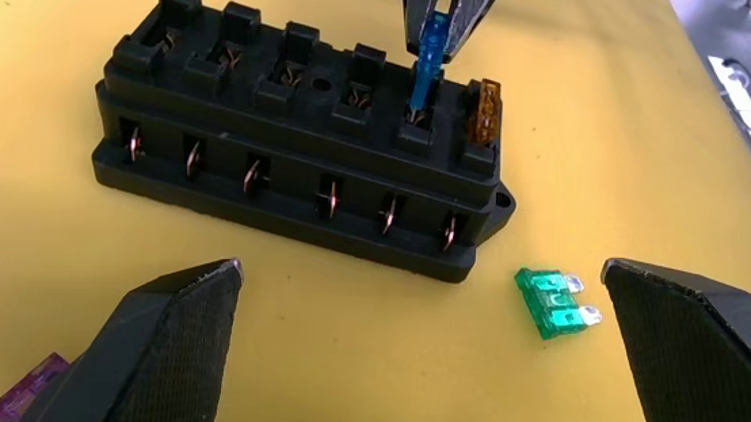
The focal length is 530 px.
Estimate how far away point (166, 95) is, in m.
0.116
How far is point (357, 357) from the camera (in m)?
0.112
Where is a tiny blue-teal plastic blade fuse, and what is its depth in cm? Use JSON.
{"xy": [430, 40], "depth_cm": 10.9}
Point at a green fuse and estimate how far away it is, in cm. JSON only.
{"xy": [559, 303], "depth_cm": 12.6}
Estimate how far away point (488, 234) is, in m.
0.138
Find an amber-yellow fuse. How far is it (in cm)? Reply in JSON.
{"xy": [487, 111], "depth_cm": 12.3}
